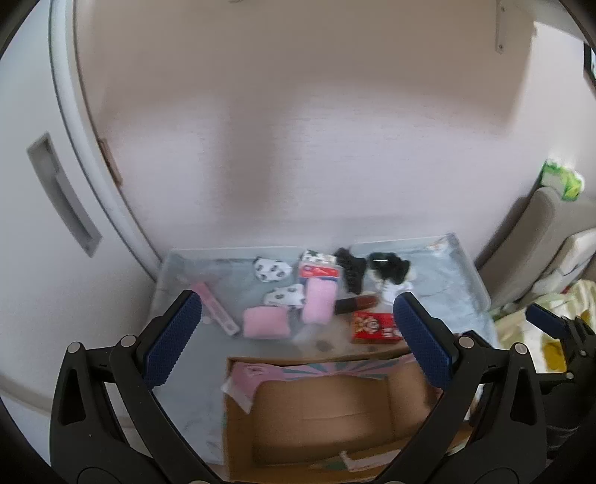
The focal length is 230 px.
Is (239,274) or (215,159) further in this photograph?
(239,274)

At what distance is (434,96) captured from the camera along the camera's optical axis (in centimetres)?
25.1

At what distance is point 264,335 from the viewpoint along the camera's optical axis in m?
0.37

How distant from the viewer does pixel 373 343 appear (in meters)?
0.38

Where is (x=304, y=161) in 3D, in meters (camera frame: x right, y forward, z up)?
(0.011, 0.335, 0.132)

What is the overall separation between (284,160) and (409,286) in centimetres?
35.8

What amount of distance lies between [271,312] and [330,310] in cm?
10.8

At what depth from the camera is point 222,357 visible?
346mm

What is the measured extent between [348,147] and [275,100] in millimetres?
133

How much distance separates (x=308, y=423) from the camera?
277mm

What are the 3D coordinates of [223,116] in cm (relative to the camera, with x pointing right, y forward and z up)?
(-10.1, 26.8, 18.0)

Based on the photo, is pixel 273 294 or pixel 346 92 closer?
pixel 346 92

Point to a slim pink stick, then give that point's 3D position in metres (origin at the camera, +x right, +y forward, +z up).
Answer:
(220, 309), at (-0.142, 0.396, -0.115)

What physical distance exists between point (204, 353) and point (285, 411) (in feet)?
0.56

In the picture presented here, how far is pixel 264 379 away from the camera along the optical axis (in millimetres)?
309

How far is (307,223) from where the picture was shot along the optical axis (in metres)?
0.43

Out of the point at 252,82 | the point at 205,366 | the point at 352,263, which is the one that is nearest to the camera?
the point at 252,82

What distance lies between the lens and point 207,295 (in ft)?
1.34
